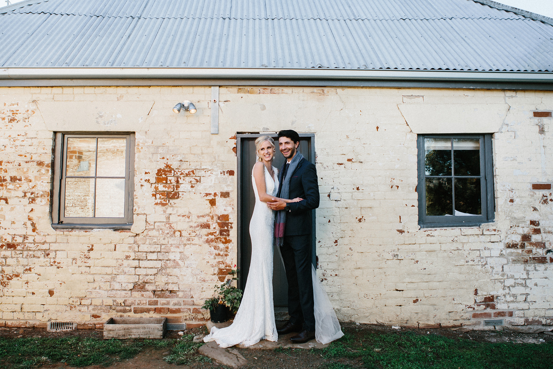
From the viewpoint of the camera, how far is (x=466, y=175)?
12.8 ft

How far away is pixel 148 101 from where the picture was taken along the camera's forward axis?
12.2ft

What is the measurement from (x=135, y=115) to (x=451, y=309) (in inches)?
182

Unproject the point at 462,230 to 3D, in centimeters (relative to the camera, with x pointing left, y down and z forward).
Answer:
(-235, 58, 372)

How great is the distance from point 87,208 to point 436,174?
14.9ft

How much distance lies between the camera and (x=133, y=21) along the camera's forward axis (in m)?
4.38

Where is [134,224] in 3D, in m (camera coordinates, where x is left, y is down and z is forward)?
(1.74, 0.49, 3.64)

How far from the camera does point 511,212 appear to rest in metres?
3.75

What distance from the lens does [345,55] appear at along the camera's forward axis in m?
3.83

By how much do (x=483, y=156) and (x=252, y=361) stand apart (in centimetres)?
373

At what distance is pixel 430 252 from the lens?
3697 millimetres

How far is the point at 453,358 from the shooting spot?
2953 mm

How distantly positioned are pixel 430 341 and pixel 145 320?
3297mm

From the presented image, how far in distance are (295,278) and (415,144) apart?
2258mm

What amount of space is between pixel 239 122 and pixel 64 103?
7.17ft

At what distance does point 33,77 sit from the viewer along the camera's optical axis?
3654 mm

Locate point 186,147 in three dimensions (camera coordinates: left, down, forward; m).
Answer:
(1.12, -0.46, 3.70)

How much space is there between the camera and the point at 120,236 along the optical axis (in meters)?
3.62
